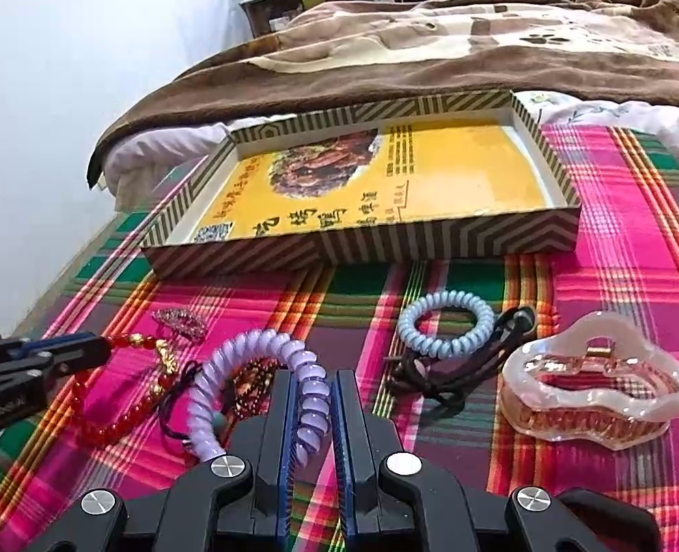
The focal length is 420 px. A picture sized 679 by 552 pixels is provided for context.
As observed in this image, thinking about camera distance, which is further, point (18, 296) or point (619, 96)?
point (18, 296)

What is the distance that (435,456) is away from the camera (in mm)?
176

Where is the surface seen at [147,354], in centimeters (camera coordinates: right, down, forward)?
(-13.2, 5.4, 26.6)

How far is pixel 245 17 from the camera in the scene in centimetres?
223.7

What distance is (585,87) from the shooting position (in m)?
0.604

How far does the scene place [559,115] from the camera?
1.695ft

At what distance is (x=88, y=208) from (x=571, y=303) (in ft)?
5.298

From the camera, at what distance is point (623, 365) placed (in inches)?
6.07

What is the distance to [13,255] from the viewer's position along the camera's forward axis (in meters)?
1.086

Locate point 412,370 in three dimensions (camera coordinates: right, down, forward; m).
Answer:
(0.035, 0.044, 0.193)

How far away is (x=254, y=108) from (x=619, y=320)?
2.337 ft

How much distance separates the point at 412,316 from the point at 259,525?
176 millimetres

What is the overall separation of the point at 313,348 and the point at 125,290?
0.640ft

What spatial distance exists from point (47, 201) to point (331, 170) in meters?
1.311

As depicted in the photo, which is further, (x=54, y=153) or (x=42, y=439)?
(x=54, y=153)

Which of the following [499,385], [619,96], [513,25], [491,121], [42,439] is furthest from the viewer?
[513,25]

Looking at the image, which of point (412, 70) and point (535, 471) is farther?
point (412, 70)

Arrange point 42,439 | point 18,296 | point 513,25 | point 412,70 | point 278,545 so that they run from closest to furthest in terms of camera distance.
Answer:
1. point 278,545
2. point 42,439
3. point 412,70
4. point 513,25
5. point 18,296

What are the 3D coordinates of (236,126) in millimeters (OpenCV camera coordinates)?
(-181, -268, 705)

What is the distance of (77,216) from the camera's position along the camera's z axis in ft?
4.388

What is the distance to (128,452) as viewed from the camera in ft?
0.677

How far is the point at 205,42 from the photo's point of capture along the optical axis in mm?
1933

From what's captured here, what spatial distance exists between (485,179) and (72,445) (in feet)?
1.209
